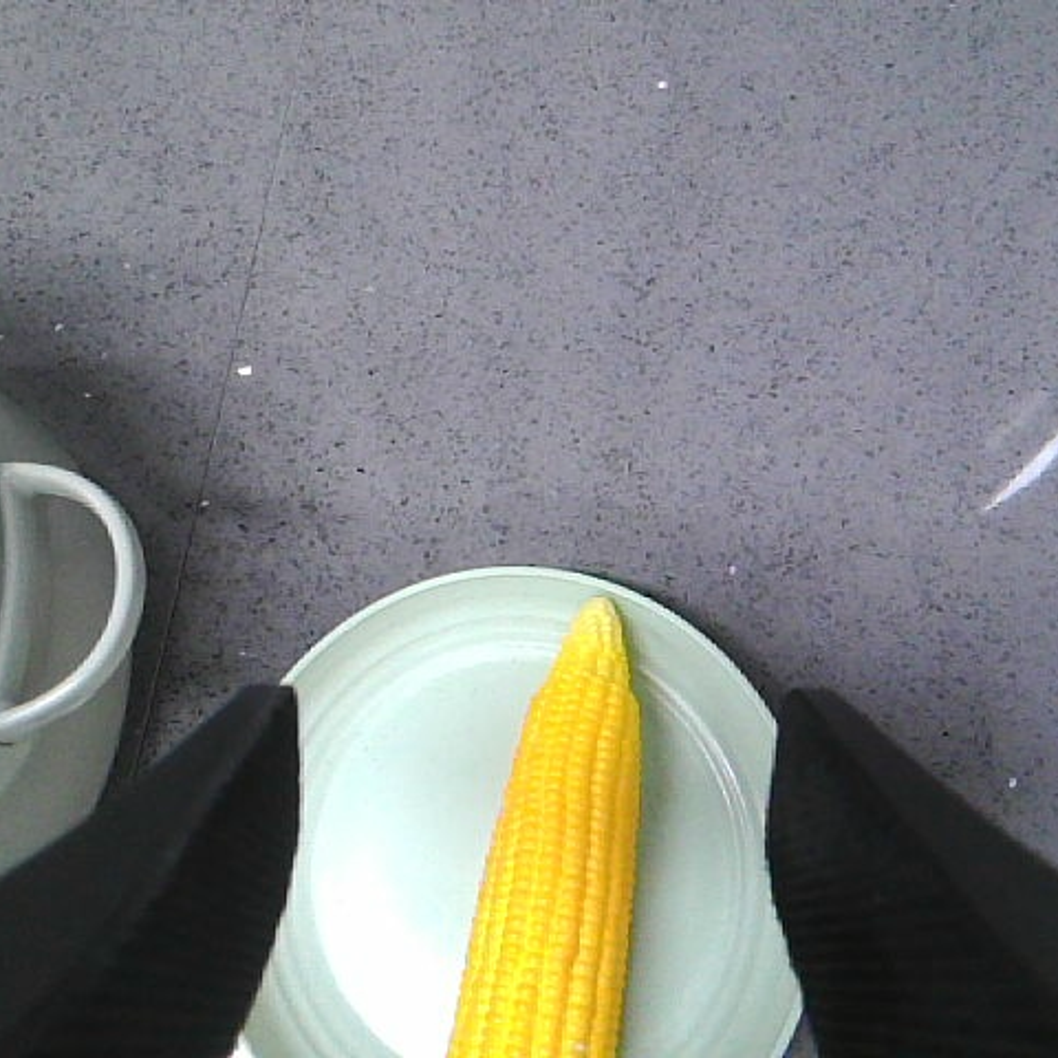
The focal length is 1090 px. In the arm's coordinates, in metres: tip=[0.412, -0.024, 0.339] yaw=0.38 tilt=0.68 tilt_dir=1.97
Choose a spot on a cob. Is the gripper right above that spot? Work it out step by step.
Cob: at (547, 957)
Where the gripper would land: (530, 819)
Offset right in the picture ≈ 0.005 m
Offset up in the picture ≈ -0.039 m
Picture right, in the arm's axes = (cos(yaw), sin(yaw)) = (cos(0.38), sin(0.38)) = (0.929, 0.371)
Picture up, in the arm's axes = (-sin(yaw), cos(yaw)) = (-0.371, 0.929)
Move = offset right · picture right + offset up · picture up = 0.005 · (0.929, 0.371) + (-0.039) · (-0.371, 0.929) = (0.019, -0.034) m
New position = tip + move = (0.412, -0.024) + (0.019, -0.034) = (0.431, -0.058) m
Length of the move = √(0.019² + (-0.034)²) = 0.039 m
Lined up (within 0.02 m)? 0.039 ≥ 0.02, so no
